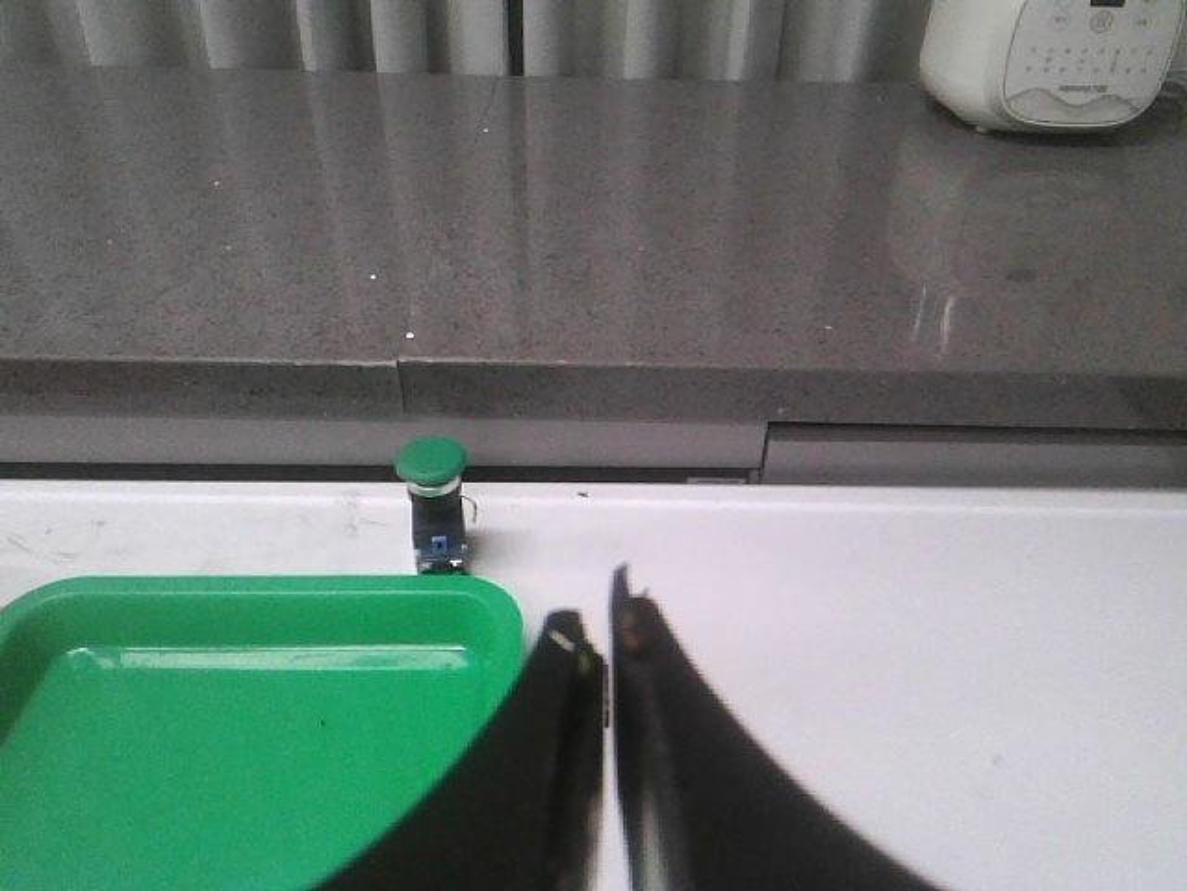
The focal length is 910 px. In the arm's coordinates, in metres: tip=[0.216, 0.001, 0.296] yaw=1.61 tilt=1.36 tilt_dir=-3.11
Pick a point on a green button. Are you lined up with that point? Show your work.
Green button: at (434, 498)
Spot straight below the gripper: below the image
Offset right in the image ≈ -0.091 m
Offset up in the image ≈ 0.311 m
Image right, in the arm's axes = (cos(yaw), sin(yaw)) = (cos(1.61), sin(1.61)) = (-0.039, 0.999)
Image up, in the arm's axes = (-sin(yaw), cos(yaw)) = (-0.999, -0.039)
Move = offset right × image right + offset up × image up = -0.091 × (-0.039, 0.999) + 0.311 × (-0.999, -0.039) = (-0.307, -0.103) m
Target = tip + move = (0.216, 0.001) + (-0.307, -0.103) = (-0.091, -0.102) m
Length of the move = √((-0.307)² + (-0.103)²) = 0.324 m
Lined up (within 0.02 m)? 0.324 ≥ 0.02, so no
